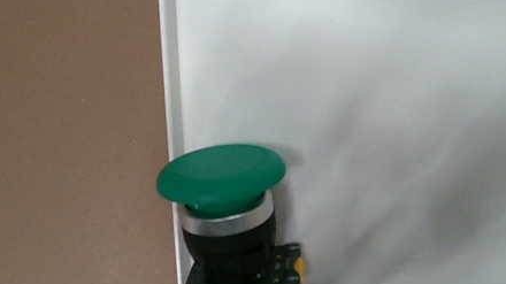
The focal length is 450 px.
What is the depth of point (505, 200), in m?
0.160
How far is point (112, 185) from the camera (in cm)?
20.4
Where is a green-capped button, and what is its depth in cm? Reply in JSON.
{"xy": [220, 181], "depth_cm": 12.4}
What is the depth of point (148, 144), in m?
0.193
